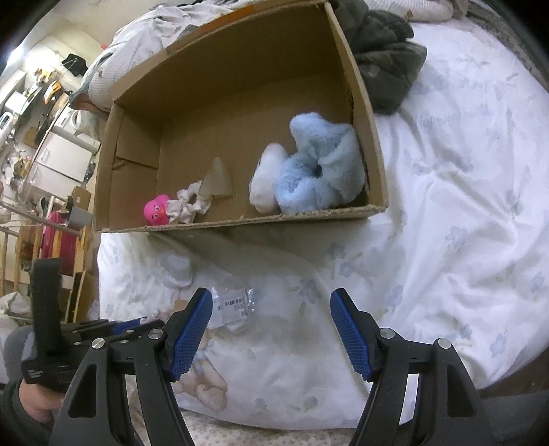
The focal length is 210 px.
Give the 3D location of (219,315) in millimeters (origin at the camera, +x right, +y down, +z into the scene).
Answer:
(-52, 76, 192)

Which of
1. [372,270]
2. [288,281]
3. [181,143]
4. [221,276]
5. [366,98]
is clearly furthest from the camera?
[181,143]

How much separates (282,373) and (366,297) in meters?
0.102

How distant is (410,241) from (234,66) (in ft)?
0.818

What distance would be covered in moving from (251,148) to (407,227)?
177mm

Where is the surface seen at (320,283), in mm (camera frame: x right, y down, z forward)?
(41, 39, 176)

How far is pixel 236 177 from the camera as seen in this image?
22.5 centimetres

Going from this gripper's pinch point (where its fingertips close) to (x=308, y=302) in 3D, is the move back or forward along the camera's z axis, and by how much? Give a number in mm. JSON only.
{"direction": "forward", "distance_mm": 46}

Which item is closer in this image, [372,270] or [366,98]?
[366,98]

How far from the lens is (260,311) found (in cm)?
18.6

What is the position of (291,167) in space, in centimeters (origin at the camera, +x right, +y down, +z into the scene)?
(1.6, -5.9, 17.1)

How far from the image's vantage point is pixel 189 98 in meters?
0.224

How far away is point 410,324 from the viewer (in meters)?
0.137

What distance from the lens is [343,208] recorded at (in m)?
0.168

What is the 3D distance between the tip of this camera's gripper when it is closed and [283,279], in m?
0.059

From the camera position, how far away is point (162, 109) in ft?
0.772

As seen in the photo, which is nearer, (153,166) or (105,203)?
(105,203)

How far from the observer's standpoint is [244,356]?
179 millimetres

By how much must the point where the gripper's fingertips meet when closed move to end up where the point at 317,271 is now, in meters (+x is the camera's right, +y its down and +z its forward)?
(0.037, -0.007, 0.050)

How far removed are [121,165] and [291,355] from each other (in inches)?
11.80

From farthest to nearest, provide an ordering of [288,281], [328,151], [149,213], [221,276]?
1. [149,213]
2. [221,276]
3. [288,281]
4. [328,151]

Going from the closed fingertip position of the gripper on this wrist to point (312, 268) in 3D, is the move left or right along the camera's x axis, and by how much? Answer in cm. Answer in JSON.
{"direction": "right", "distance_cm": 3.4}

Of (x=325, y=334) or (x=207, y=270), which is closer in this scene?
(x=325, y=334)

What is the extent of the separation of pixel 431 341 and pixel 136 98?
42.5cm

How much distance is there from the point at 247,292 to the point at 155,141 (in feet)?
0.873

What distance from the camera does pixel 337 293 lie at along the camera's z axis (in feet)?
0.343

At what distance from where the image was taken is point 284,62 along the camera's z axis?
0.171 m
